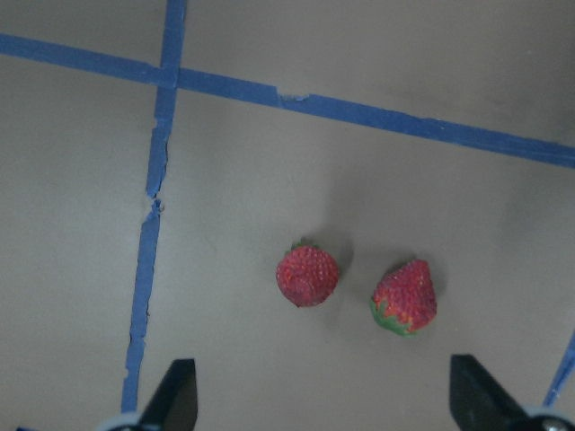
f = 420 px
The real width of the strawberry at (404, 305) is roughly 31 mm.
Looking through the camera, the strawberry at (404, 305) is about 201 mm away.
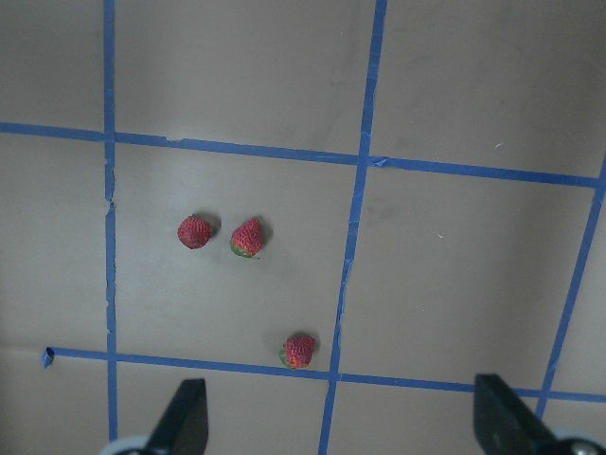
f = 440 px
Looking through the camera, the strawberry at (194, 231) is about 413 mm away.
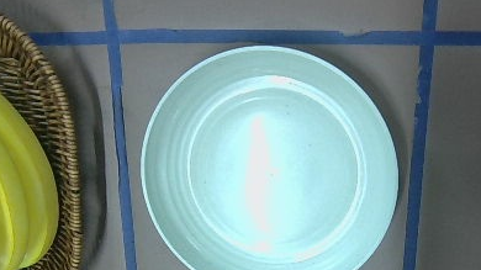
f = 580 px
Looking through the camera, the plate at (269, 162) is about 449 mm away.
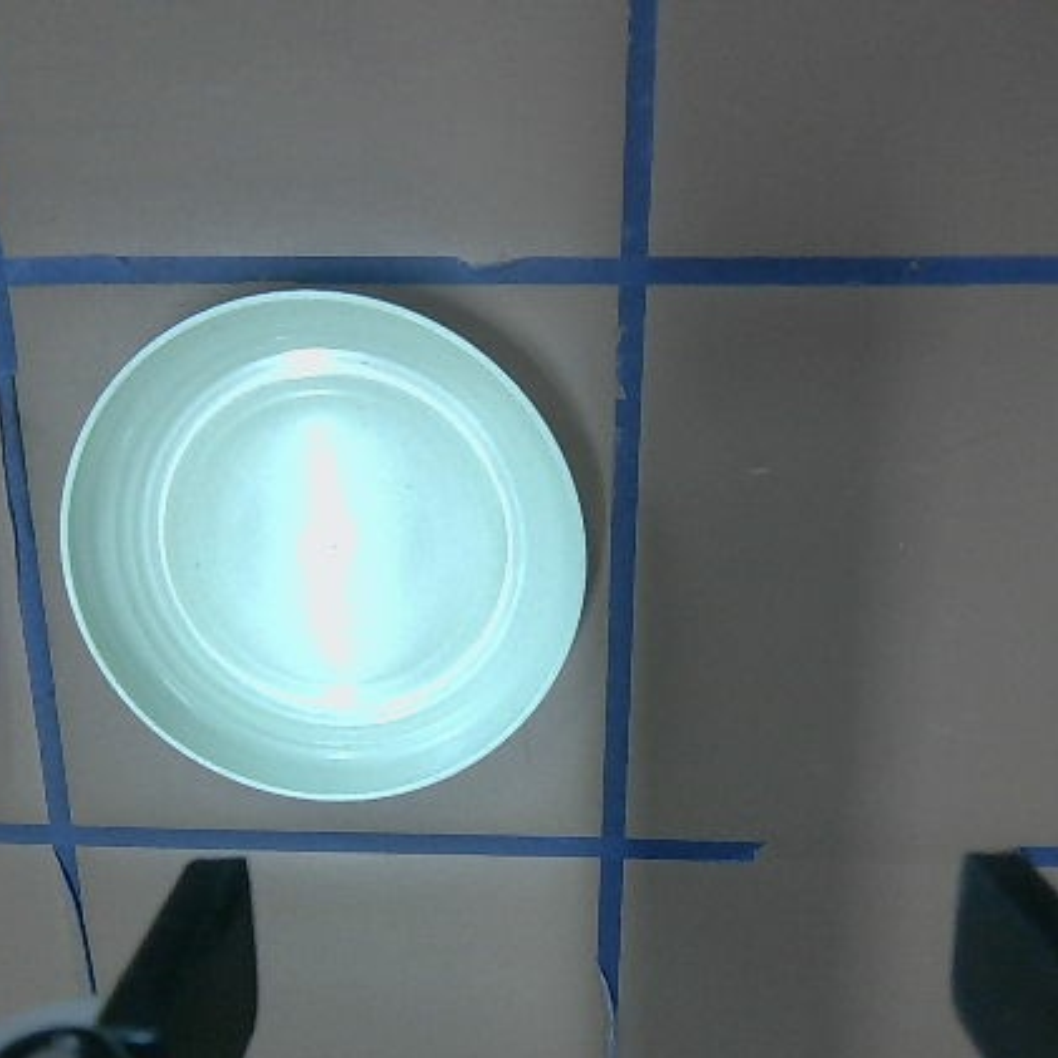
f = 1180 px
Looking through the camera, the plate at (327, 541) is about 455 mm away.
